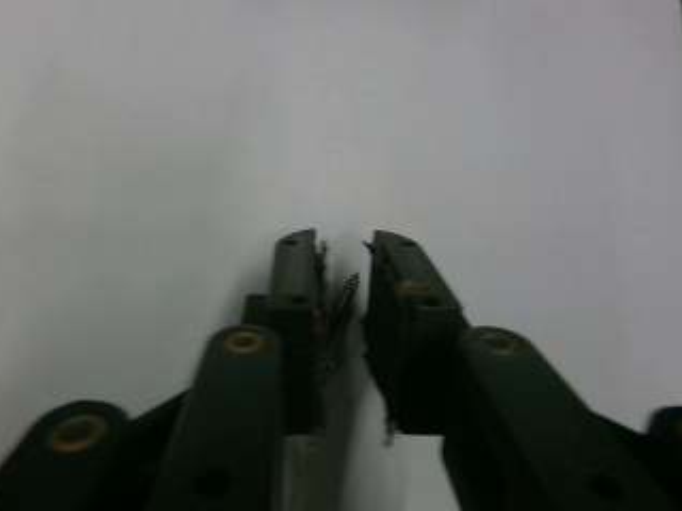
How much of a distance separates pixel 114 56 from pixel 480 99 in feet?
0.360

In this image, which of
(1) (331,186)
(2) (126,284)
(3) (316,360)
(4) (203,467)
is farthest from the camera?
(1) (331,186)

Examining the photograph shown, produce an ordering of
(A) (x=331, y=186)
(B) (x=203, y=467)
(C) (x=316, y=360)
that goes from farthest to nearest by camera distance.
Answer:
1. (A) (x=331, y=186)
2. (C) (x=316, y=360)
3. (B) (x=203, y=467)

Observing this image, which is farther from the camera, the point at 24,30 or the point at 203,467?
the point at 24,30

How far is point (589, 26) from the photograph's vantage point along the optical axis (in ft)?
0.541

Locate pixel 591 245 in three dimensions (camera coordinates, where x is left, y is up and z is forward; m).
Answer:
(-0.071, 0.003, 0.138)

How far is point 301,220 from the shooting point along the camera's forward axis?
122 mm

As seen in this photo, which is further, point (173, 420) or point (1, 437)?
point (1, 437)

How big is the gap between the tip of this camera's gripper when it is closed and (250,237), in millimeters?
26

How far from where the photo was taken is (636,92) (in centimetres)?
15.9

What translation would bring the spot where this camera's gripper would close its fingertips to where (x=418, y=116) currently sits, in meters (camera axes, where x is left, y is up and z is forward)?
(-0.023, 0.049, 0.026)

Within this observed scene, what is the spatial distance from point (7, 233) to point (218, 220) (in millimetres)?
50

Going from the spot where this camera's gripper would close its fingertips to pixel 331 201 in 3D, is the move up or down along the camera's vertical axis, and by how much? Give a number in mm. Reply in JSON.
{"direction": "up", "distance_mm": 22}

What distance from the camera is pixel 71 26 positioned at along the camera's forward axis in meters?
0.126

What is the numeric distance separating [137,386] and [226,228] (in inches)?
1.70

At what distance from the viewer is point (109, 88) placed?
0.122m

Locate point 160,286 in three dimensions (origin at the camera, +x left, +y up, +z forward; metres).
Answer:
(0.044, -0.007, 0.109)

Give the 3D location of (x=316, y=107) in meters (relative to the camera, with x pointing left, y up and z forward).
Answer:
(0.007, 0.043, 0.134)

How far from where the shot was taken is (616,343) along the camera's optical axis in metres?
0.130

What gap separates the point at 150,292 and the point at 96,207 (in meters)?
0.026

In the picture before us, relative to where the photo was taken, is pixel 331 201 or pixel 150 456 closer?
pixel 150 456

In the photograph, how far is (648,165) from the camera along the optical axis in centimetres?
15.0

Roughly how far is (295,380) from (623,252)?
0.362ft

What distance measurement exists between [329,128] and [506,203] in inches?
2.16

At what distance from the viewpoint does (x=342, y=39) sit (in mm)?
144

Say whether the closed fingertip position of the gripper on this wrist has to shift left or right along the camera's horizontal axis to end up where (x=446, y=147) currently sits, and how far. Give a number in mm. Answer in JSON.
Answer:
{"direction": "right", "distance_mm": 31}

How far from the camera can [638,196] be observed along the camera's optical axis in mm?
146
